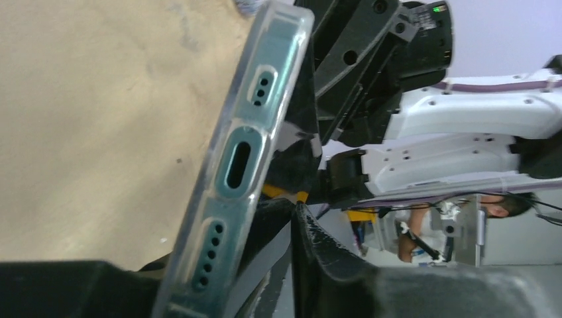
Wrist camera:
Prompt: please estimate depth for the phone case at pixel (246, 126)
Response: The phone case at pixel (246, 126) sits about 6.7 cm away.

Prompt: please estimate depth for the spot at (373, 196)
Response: The spot at (373, 196) sits about 46.6 cm away.

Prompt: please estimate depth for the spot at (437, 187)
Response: The spot at (437, 187) sits about 71.4 cm away.

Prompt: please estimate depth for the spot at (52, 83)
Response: The spot at (52, 83) sits about 19.6 cm away.

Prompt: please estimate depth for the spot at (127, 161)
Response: The spot at (127, 161) sits about 24.0 cm away.

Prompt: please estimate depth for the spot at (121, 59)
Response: The spot at (121, 59) sits about 25.0 cm away.

